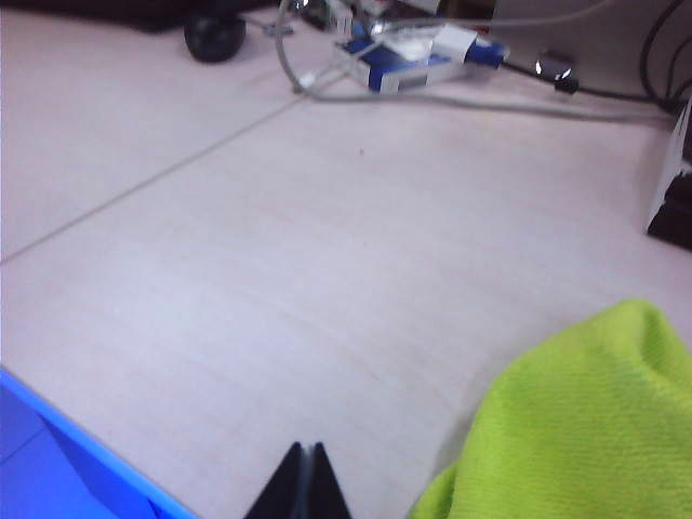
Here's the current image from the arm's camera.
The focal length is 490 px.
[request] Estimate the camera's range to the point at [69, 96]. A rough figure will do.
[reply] About 0.45 m.
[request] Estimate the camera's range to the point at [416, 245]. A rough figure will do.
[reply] About 0.33 m.
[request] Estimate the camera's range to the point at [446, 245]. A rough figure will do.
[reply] About 0.33 m.
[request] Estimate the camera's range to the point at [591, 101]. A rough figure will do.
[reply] About 0.53 m.
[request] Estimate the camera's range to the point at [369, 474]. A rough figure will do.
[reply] About 0.21 m.
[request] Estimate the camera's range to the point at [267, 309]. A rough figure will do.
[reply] About 0.27 m.
